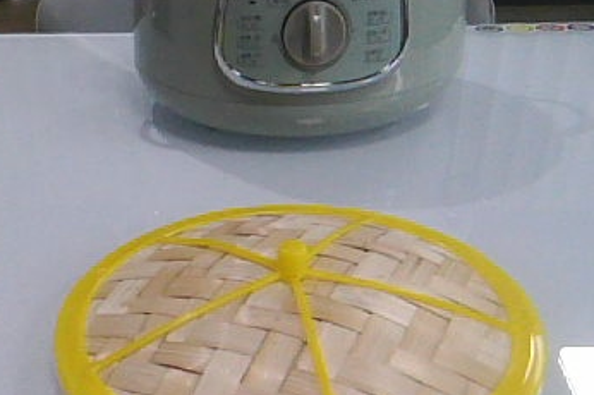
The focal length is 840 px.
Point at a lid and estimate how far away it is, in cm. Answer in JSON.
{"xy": [351, 342], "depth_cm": 34.8}
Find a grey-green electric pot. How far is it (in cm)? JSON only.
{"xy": [289, 21], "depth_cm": 52.6}
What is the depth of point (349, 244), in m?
0.412
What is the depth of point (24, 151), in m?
0.614
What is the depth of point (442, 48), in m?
0.576
